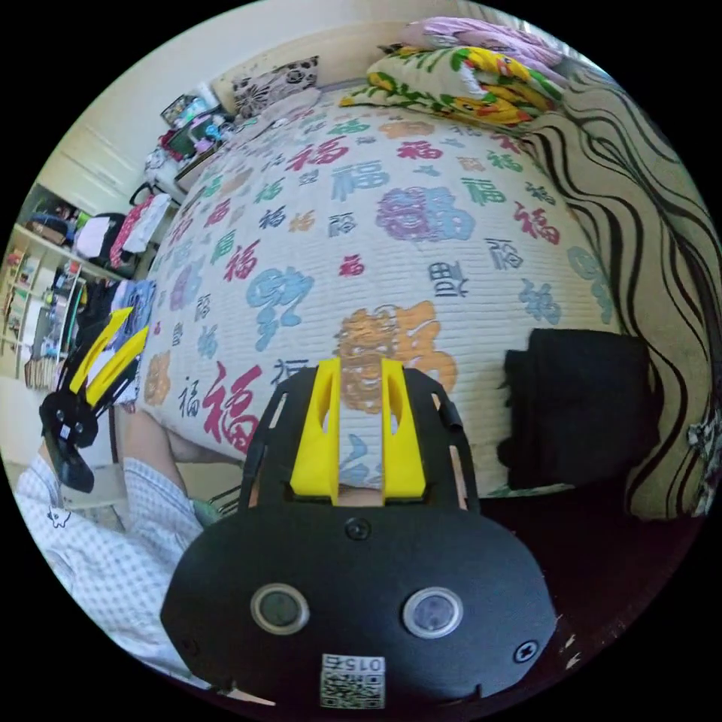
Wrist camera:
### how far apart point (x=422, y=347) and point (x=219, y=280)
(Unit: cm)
46.4 centimeters.

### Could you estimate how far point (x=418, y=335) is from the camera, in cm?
28.2 centimeters.

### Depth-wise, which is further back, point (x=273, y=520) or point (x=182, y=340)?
Point (x=182, y=340).

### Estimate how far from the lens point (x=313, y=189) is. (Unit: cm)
37.7 centimeters.

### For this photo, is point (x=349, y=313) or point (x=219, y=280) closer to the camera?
Point (x=349, y=313).

